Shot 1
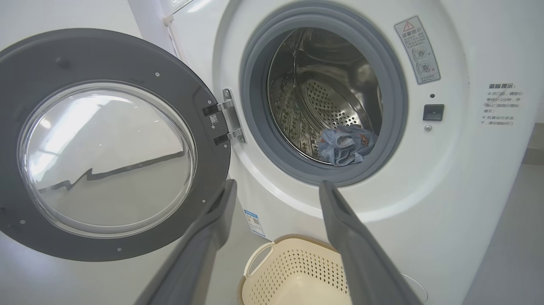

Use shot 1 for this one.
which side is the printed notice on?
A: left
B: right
B: right
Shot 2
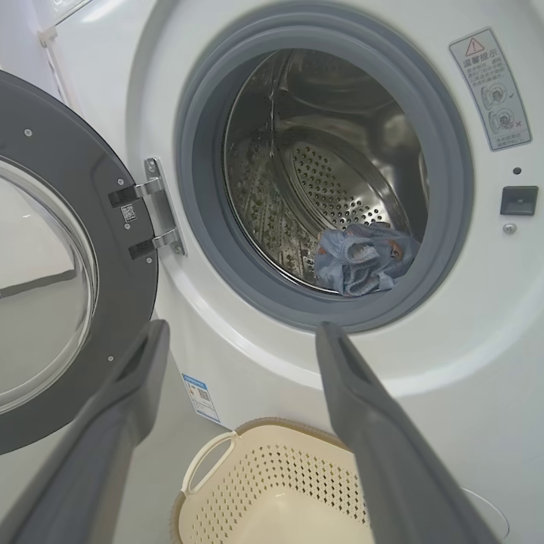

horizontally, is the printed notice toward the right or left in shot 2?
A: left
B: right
B: right
